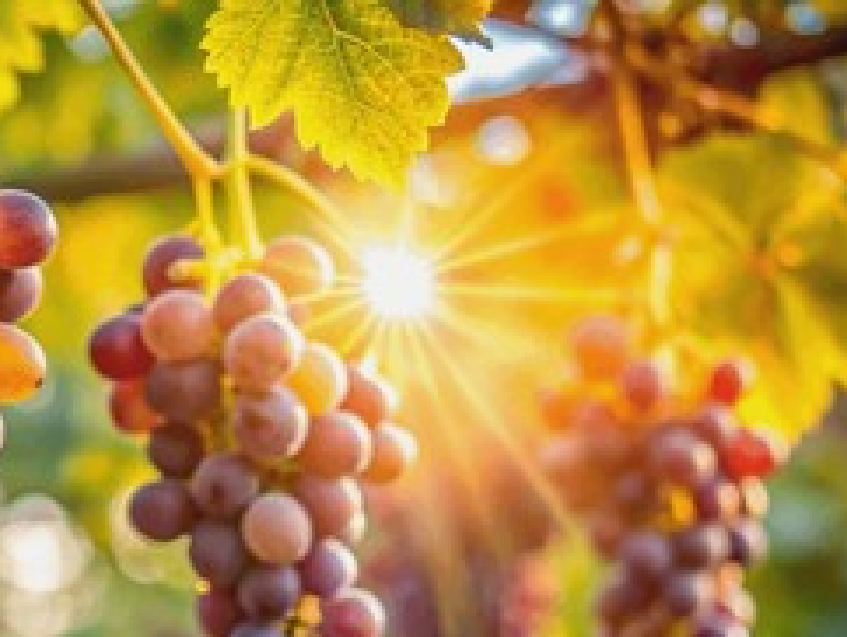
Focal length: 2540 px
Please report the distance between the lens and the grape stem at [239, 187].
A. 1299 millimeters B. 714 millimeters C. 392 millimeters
B
